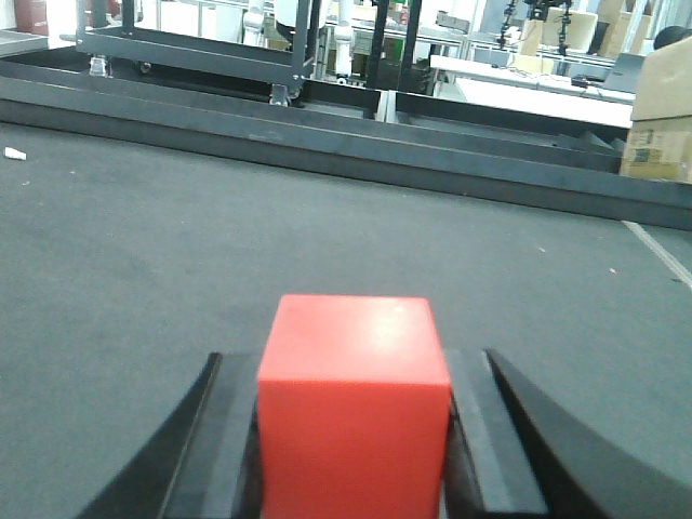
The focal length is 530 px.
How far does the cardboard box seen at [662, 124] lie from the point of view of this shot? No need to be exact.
0.99 meters.
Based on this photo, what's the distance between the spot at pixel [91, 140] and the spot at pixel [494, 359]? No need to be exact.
0.97 meters.
